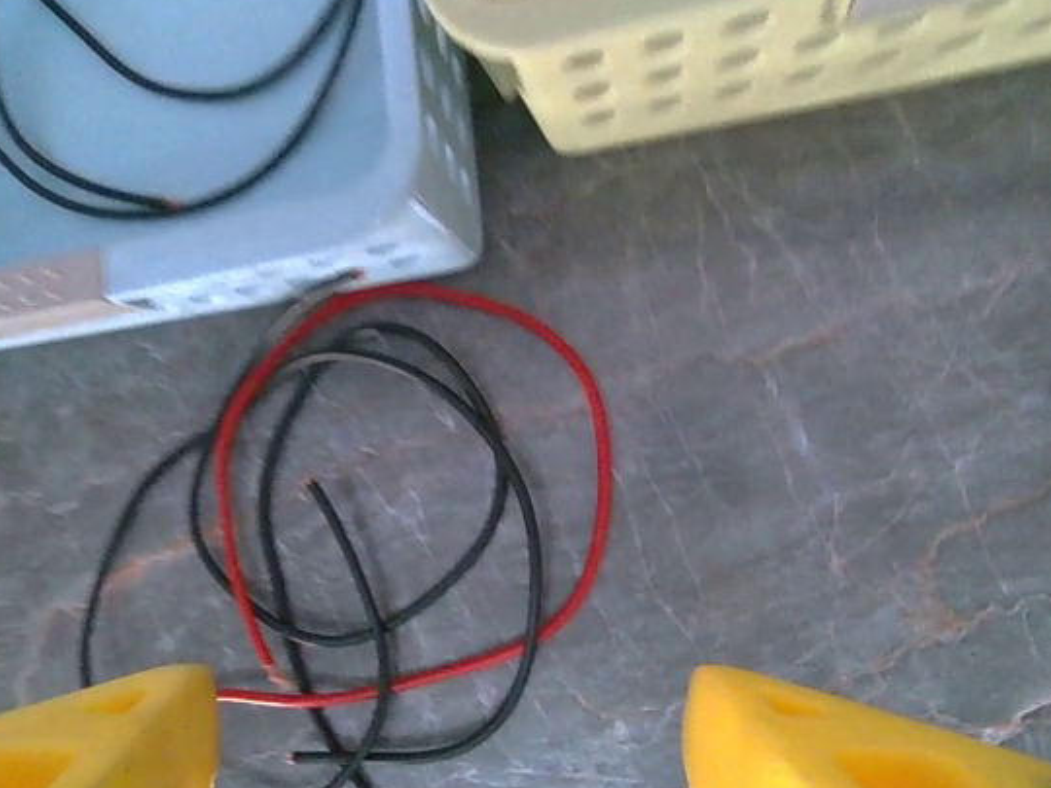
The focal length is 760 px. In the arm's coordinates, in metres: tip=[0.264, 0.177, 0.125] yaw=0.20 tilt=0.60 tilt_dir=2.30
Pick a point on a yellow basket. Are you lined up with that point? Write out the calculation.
Yellow basket: pixel (746, 43)
Spot straight below the gripper: (588, 575)
Offset right in the image: about 0.038 m
Offset up in the image: about 0.109 m
Image right, in the arm's axes = (cos(yaw), sin(yaw)) = (cos(0.20), sin(0.20)) = (0.980, 0.199)
Image up, in the arm's axes = (-sin(yaw), cos(yaw)) = (-0.199, 0.980)
Move = offset right * image right + offset up * image up = 0.038 * (0.980, 0.199) + 0.109 * (-0.199, 0.980) = (0.016, 0.114) m
Goal = tip + move = (0.264, 0.177) + (0.016, 0.114) = (0.280, 0.291) m
Length of the move = sqrt(0.016^2 + 0.114^2) = 0.115 m
Lined up (within 0.02 m)? 0.115 >= 0.02, so no
